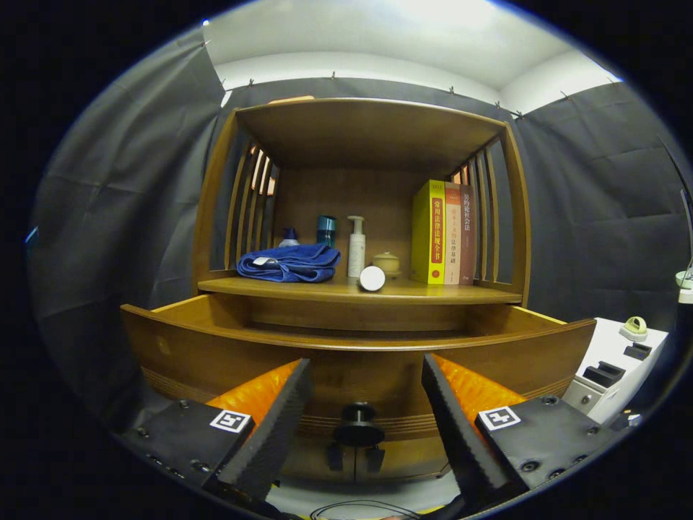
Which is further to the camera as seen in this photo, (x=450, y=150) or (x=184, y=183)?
(x=184, y=183)

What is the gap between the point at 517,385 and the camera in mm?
149

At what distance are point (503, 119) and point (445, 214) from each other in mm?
1414

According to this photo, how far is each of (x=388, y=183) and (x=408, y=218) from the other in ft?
0.484

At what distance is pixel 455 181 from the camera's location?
0.659 meters

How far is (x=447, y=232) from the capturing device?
533 millimetres

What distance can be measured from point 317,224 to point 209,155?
0.926 m

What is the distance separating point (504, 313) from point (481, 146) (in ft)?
1.485

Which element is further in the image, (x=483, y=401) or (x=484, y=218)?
(x=484, y=218)

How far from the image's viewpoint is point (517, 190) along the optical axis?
34.3cm

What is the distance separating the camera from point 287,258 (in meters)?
0.484

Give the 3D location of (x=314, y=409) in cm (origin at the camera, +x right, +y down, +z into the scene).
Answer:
(-3.1, 14.4, 16.2)

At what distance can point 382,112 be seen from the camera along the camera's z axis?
0.383m

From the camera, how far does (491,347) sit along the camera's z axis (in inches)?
6.02

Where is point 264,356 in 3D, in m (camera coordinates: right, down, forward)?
(-0.066, 0.085, 0.164)

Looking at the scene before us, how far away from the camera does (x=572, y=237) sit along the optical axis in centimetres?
86.4

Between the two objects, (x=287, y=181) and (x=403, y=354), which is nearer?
(x=403, y=354)

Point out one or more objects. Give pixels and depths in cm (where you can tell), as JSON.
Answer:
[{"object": "countertop", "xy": [363, 289]}, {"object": "drawer", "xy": [363, 361], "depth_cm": 15.9}, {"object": "knob", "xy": [358, 419]}]
